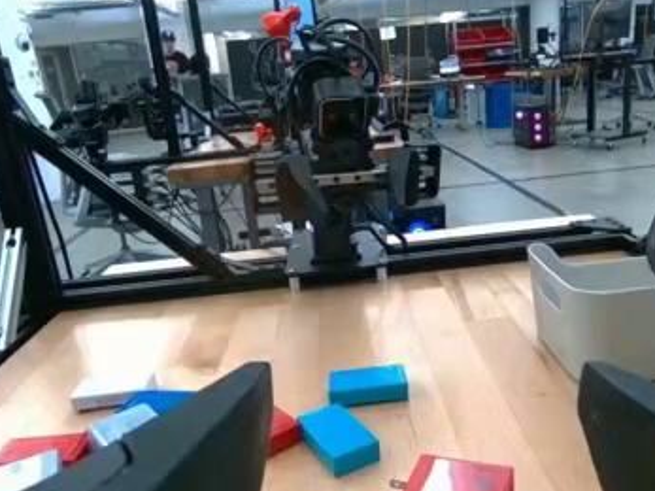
[INFO] hand move to the red rectangular block at x=285, y=427: Left by 7.5 cm, down by 19.1 cm, forward by 27.3 cm
[INFO] hand move to the light-blue block at x=338, y=439: Left by 3.7 cm, down by 18.6 cm, forward by 25.3 cm
